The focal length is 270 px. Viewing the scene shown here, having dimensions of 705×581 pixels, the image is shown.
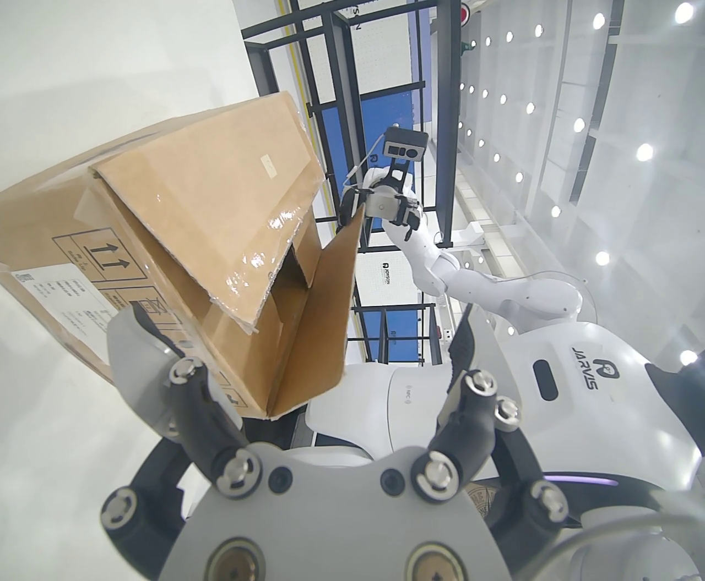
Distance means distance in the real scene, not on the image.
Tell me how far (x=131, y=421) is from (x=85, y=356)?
93 millimetres

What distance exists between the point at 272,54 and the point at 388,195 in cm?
234.0

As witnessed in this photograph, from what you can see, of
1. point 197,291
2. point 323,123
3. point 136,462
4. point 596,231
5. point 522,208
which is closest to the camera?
point 197,291

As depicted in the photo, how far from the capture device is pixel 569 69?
4.373 meters

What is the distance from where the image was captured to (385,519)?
0.050m

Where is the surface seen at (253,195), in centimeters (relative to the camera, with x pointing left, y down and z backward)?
(6.8, -8.2, -21.3)

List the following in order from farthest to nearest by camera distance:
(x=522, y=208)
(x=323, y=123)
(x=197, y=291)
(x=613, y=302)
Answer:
(x=522, y=208)
(x=613, y=302)
(x=323, y=123)
(x=197, y=291)

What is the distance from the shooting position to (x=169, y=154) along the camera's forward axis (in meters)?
0.144

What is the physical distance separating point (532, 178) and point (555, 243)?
1.434 metres

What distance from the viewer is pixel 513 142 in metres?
5.629

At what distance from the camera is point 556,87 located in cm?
450.7

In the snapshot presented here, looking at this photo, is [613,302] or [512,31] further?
[512,31]

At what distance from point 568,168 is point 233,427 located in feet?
22.598

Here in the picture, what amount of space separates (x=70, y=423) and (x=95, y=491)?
2.90 inches

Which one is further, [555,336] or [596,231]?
[596,231]

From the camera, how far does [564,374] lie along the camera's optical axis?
0.366 metres

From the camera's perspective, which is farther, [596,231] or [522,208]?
[522,208]

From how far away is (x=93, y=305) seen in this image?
17.1 cm

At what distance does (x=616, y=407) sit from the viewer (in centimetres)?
31.3

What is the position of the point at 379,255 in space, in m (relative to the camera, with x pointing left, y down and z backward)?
(-0.567, -0.535, -3.521)

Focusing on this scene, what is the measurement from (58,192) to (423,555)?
0.191m

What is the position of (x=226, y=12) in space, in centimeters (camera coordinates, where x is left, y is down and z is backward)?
(20.7, -53.2, -45.2)

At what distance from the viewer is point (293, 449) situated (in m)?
0.615
